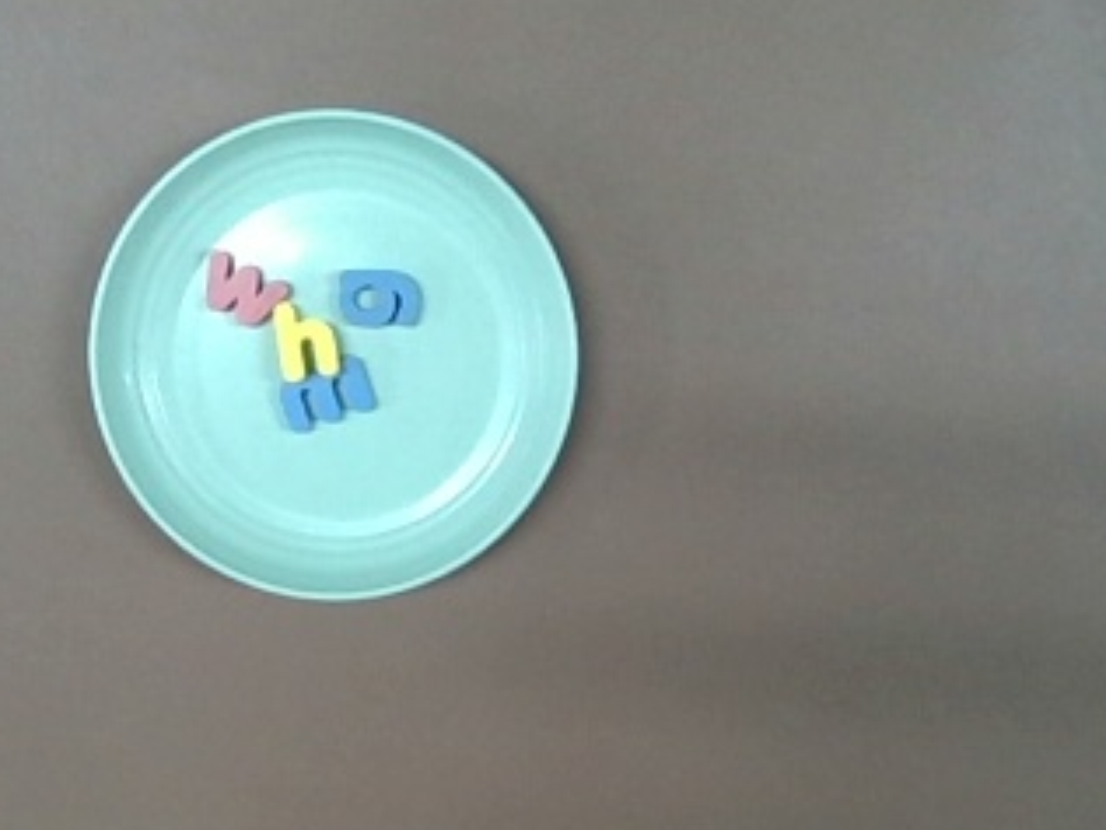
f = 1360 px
Quick one: is the plate near (337, 348) under 11 in wide? (yes/no)
Answer: Yes
Please tell me the depth of the plate near (337, 348) as seen from the camera.
Answer: ~22.5 in
